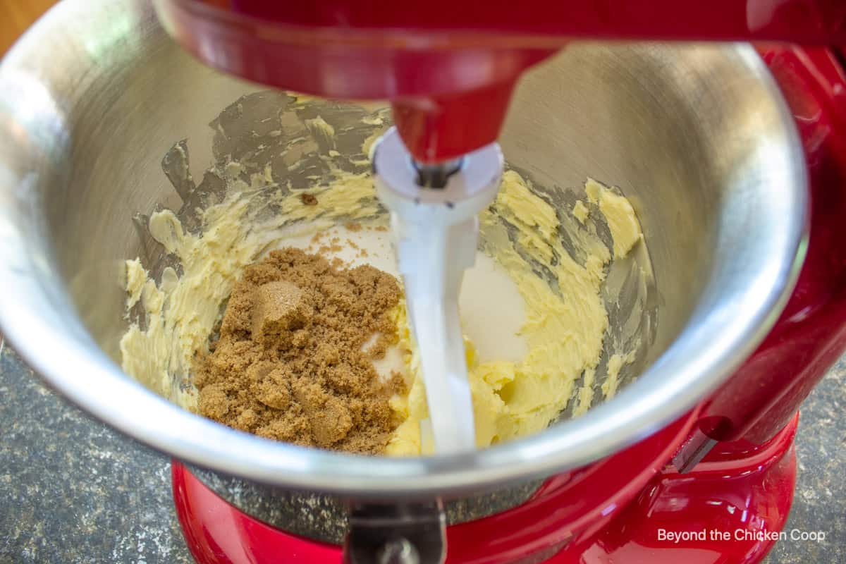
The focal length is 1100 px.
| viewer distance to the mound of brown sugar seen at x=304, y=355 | 400 millimeters |
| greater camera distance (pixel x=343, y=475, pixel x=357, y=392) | pixel x=357, y=392 |
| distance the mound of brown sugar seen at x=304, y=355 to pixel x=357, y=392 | 24 millimeters |
